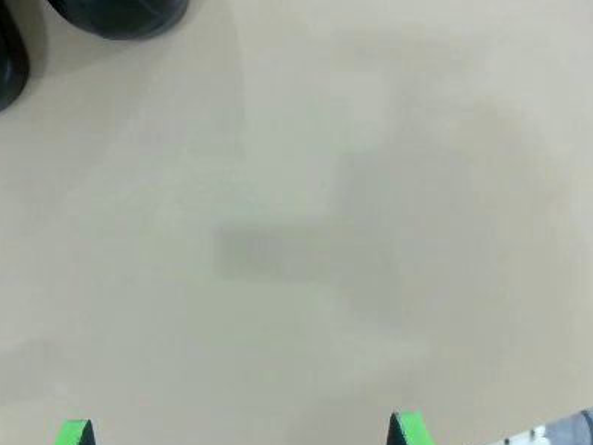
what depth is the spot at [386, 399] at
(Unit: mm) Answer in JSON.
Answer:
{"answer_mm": 343}
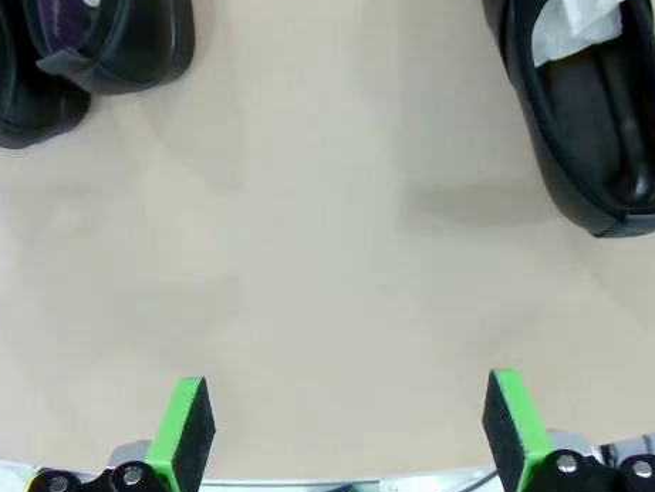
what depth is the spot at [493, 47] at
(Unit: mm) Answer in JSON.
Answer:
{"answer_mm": 265}
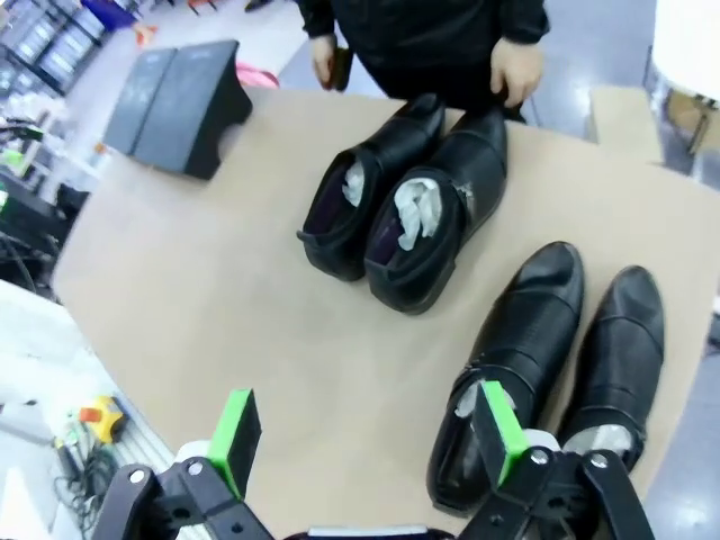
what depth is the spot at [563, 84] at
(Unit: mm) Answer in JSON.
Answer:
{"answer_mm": 1404}
